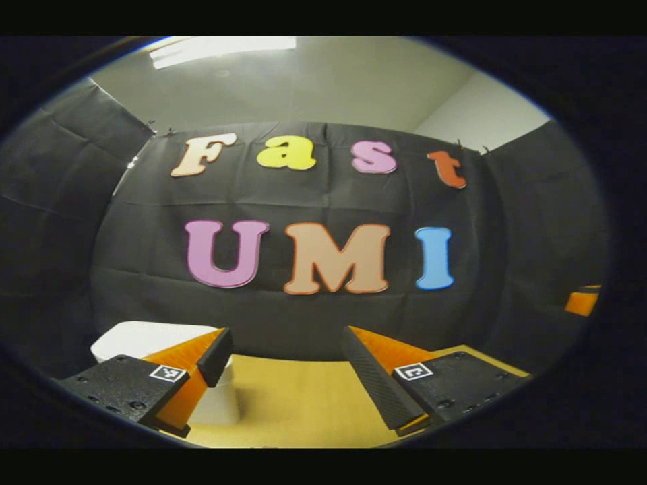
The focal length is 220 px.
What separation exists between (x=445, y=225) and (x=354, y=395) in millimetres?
755

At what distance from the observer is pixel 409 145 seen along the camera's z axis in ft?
2.94

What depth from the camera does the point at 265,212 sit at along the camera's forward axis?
0.71 m

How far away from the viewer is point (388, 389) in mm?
67

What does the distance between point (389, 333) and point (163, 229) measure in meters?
0.96

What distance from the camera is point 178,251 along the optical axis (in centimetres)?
65.5

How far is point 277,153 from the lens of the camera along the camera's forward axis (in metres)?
0.83

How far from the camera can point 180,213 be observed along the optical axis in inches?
27.09

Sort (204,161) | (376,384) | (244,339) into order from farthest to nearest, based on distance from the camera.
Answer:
(204,161) > (244,339) > (376,384)

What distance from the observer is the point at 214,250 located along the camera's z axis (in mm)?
674

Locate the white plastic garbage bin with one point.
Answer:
(153, 337)

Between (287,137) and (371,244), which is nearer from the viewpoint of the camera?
(371,244)

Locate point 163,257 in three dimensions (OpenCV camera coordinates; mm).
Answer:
(-596, 65, 632)

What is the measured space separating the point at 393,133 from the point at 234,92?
6.141 ft

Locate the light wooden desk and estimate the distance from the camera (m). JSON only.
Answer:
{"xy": [288, 404], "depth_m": 0.409}

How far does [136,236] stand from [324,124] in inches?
42.76

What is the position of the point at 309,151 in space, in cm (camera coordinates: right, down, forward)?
(-4.7, -45.1, 85.5)

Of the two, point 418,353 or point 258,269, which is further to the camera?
point 258,269

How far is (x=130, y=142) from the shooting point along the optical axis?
609mm
